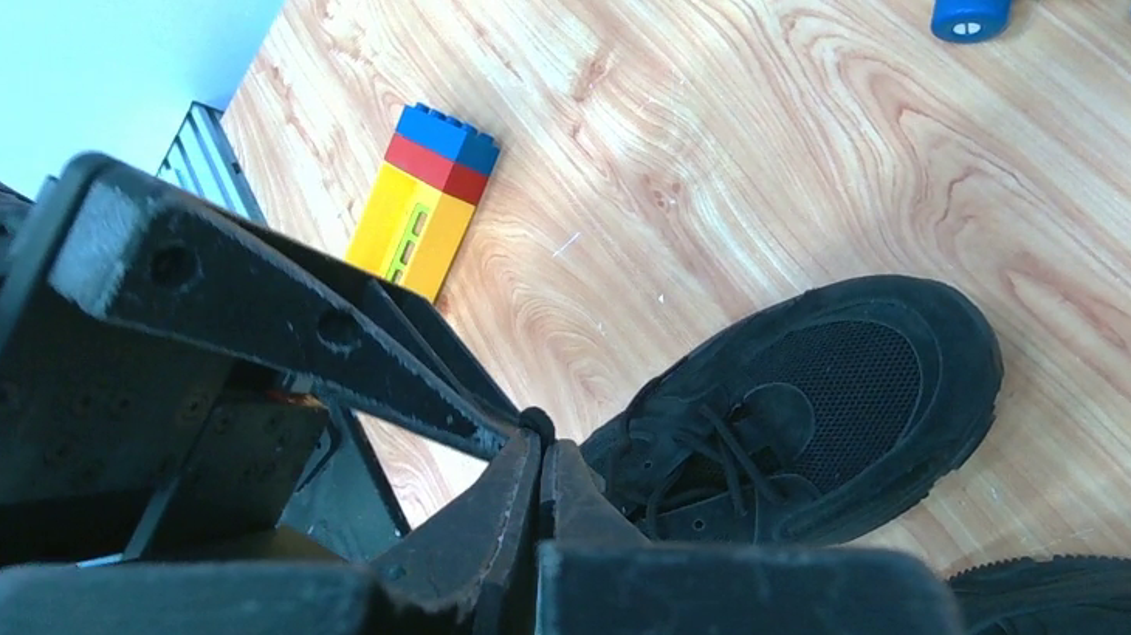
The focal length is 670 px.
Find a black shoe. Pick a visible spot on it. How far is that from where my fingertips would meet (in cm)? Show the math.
Where the fingertips would meet: pixel (544, 445), depth ≈ 14.9 cm
Black shoe: pixel (794, 434), depth ≈ 23.7 cm
Forward = object depth - fingertip depth = 23.7 - 14.9 = 8.8 cm
Right of the fingertips ≈ 8.6 cm
Down from the fingertips ≈ 0.7 cm
Total distance = sqrt(forward^2 + right^2 + down^2) = sqrt(8.8^2 + 8.6^2 + 0.7^2) = 12.3 cm
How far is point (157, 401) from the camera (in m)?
0.132
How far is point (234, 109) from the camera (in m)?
0.615
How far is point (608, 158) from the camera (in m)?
0.375
